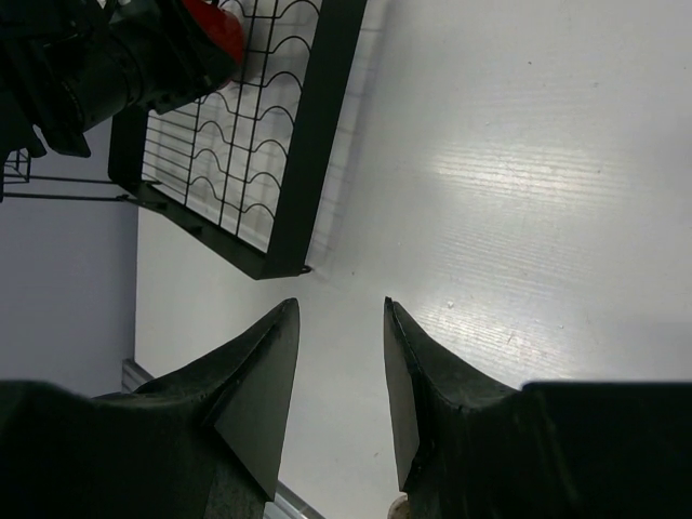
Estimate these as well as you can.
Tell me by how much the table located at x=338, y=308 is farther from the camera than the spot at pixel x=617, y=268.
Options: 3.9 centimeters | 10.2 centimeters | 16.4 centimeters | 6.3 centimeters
16.4 centimeters
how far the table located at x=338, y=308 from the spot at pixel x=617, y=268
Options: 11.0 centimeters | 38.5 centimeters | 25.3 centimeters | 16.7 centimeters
25.3 centimeters
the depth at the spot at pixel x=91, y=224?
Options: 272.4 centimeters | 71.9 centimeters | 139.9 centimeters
71.9 centimeters
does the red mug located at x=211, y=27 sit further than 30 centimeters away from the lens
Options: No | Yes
Yes
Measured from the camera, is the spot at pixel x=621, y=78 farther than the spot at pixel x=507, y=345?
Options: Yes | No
No
